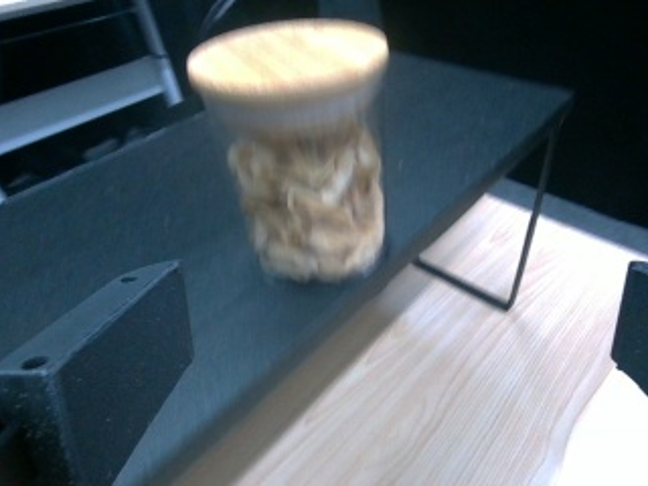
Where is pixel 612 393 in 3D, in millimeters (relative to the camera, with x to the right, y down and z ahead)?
(238, 125, 341)

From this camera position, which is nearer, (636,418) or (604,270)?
(636,418)

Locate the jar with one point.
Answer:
(300, 152)

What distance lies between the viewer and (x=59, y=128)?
6.703 ft

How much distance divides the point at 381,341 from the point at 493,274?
0.485ft

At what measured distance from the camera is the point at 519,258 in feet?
1.554

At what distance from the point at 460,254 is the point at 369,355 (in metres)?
0.170

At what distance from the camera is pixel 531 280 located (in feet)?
1.462

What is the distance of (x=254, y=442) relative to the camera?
0.354 m

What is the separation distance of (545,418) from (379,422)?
0.435 feet

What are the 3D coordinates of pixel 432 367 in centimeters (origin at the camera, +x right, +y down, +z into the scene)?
(9.7, 11.1, 38.4)

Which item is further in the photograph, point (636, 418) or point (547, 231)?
point (547, 231)

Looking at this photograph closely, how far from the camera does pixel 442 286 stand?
1.496ft

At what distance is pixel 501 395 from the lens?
35.4 cm

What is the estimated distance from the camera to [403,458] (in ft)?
1.073

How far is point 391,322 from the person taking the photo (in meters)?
0.427

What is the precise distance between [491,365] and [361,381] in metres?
0.116

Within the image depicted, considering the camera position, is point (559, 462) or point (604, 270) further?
point (604, 270)
